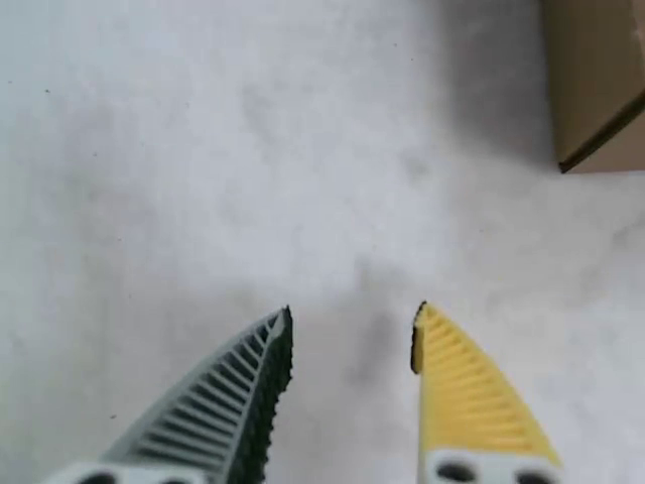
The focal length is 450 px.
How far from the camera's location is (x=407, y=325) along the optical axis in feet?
0.458

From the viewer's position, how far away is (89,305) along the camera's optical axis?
0.505 feet

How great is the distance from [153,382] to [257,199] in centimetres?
6.8

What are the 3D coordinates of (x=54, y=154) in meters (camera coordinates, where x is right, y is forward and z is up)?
(-0.097, 0.166, 0.032)

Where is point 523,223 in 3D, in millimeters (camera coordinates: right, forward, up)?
(62, 140, 6)

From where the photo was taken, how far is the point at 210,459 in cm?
8.1

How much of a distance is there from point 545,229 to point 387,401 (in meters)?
0.071

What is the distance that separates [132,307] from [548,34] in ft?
0.522

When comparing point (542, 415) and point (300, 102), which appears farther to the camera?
point (300, 102)

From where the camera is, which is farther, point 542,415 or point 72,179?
point 72,179

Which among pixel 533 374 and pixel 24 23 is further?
pixel 24 23

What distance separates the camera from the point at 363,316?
0.464 feet

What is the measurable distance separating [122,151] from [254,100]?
50 mm

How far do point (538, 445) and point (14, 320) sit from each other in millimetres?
163

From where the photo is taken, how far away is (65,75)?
0.172 m

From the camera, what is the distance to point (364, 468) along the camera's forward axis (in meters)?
0.135

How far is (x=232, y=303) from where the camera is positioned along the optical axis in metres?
0.147

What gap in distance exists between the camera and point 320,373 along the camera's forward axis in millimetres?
140

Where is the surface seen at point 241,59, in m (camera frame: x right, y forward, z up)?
(-0.029, 0.163, 0.065)

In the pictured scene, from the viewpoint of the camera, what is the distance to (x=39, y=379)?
5.98 inches

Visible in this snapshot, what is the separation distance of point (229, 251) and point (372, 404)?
0.217 feet
